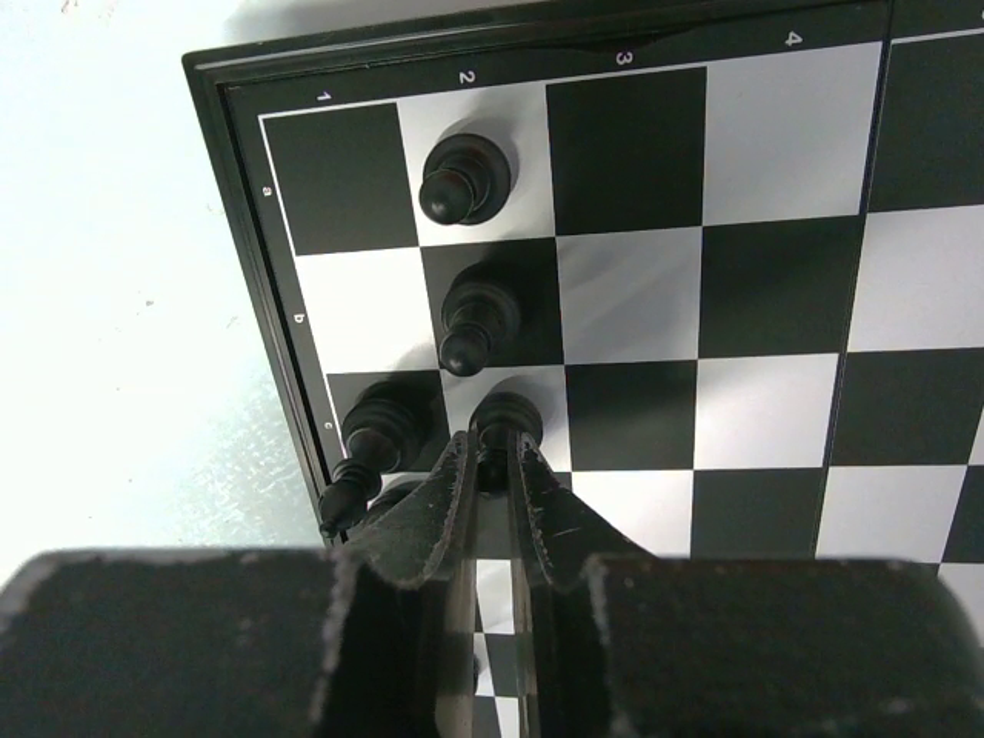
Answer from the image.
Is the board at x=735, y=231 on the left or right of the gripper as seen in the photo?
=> Right.
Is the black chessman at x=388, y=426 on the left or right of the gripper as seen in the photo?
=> Left.
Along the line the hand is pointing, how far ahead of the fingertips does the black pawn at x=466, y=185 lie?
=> 0.03 metres.
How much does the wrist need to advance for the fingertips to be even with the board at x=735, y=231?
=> 0.04 metres.
